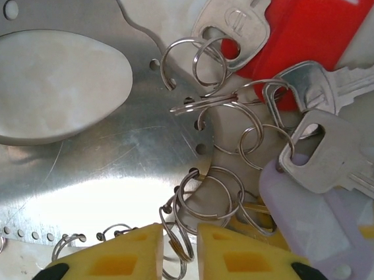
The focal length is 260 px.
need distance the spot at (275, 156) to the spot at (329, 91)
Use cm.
2.8 cm.

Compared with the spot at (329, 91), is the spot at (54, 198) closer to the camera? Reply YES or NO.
NO.

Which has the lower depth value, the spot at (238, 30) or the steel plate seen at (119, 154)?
The spot at (238, 30).

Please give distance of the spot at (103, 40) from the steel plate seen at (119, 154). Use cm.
4.8 cm.

